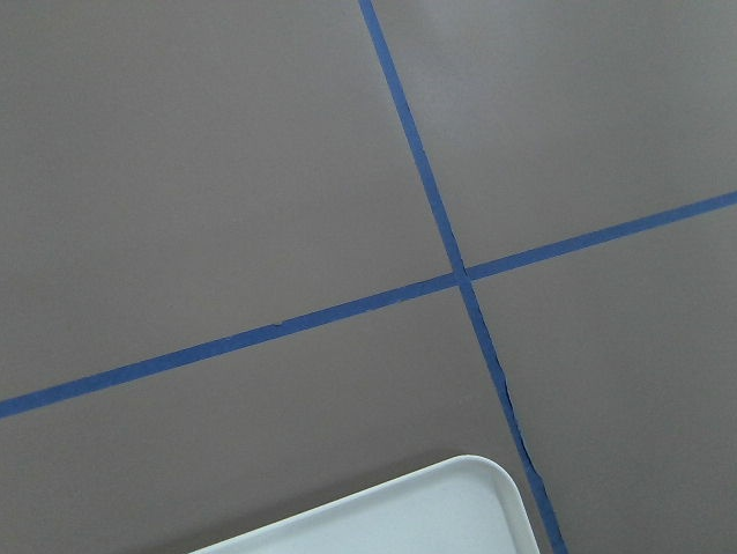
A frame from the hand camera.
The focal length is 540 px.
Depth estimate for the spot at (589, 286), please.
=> 39.8 centimeters
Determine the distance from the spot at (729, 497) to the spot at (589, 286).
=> 17.6 centimeters
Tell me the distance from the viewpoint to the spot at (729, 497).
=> 37.5 centimeters
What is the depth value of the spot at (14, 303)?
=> 33.5 centimeters
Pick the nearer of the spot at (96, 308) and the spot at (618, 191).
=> The spot at (96, 308)
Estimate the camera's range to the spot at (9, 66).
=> 37.1 centimeters
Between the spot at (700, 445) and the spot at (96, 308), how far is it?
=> 42.4 centimeters
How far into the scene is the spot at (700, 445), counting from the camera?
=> 38.1 centimeters
